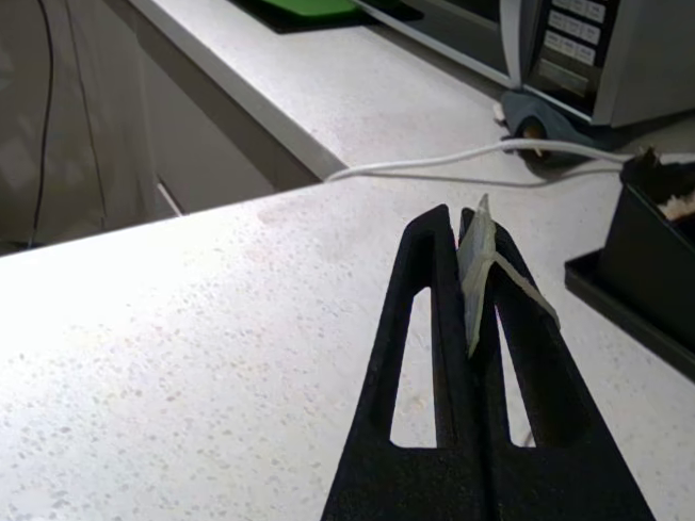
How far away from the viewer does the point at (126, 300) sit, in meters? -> Around 0.46 m.
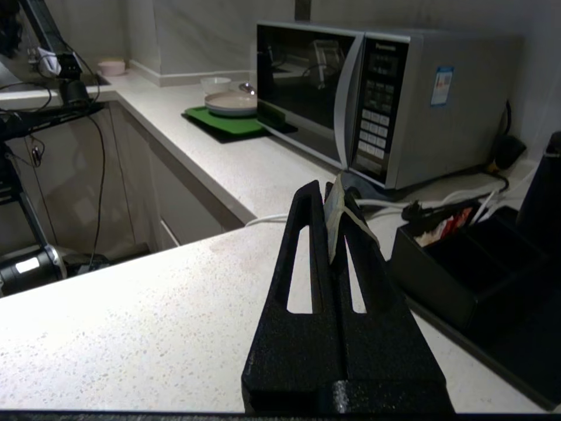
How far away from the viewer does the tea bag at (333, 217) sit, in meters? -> Around 0.11 m.
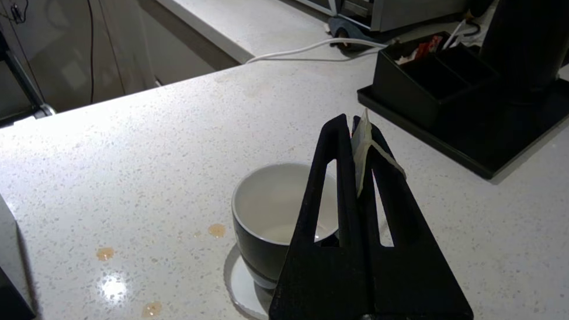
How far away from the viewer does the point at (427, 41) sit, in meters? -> Around 0.57 m.
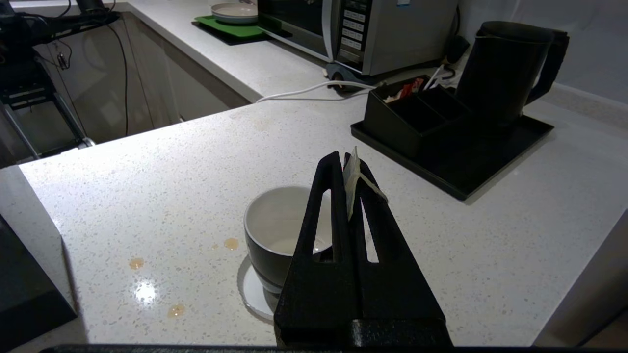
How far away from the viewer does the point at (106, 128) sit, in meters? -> Around 1.62 m.
